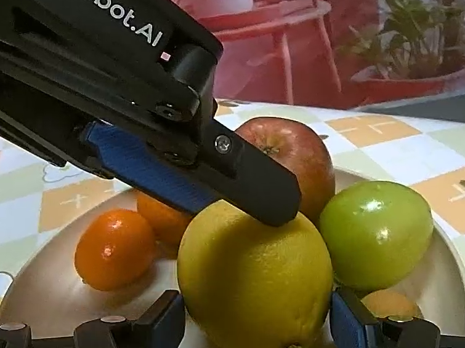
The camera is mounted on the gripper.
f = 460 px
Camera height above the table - 149 mm
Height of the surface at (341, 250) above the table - 32 mm
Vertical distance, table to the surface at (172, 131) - 105 mm
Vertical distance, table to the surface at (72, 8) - 141 mm
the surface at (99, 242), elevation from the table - 30 mm
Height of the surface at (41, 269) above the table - 20 mm
